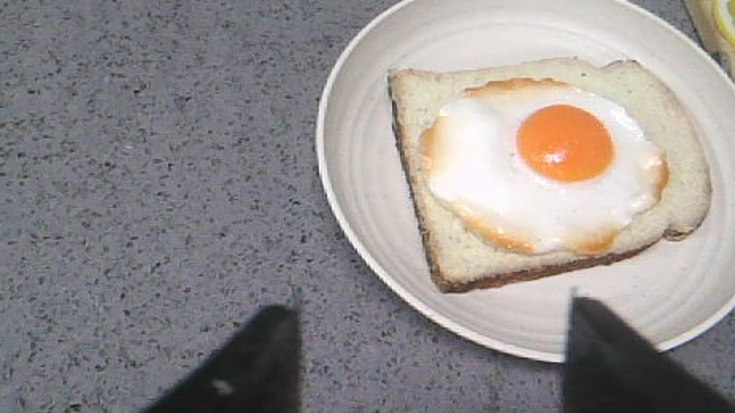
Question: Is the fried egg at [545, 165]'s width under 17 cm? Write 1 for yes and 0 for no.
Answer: 1

